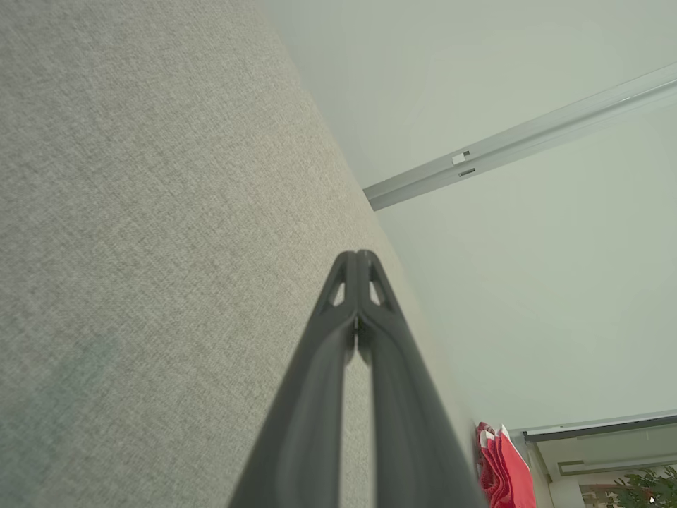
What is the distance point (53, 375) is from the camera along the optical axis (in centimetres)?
11.2

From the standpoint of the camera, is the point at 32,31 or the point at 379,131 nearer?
the point at 32,31

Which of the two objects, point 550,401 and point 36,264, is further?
point 550,401

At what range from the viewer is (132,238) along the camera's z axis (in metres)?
0.144

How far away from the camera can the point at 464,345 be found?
37.86 inches

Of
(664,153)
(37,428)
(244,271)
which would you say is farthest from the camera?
(664,153)

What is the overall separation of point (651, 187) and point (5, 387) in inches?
34.88

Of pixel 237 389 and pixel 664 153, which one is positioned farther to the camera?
pixel 664 153

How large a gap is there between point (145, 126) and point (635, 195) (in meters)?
0.822

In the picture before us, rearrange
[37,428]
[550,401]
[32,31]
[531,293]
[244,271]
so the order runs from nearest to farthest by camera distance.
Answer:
[37,428] → [32,31] → [244,271] → [531,293] → [550,401]

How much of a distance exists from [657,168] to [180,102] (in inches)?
31.32

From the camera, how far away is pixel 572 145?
61.2 centimetres

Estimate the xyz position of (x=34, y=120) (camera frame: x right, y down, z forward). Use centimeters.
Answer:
(-11.2, -4.9, 12.2)

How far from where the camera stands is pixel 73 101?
0.447 feet

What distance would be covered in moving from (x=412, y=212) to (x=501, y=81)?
0.306m

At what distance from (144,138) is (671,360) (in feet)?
3.935

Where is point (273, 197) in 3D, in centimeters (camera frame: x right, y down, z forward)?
(-4.4, -3.9, 23.7)

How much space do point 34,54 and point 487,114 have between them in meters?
0.634

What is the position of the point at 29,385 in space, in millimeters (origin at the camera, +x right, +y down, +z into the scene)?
(-97, 41, 106)

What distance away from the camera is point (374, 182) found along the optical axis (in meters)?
0.741

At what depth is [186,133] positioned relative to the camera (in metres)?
0.184

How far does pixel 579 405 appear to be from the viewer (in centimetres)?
99.0

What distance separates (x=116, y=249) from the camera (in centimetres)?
13.7
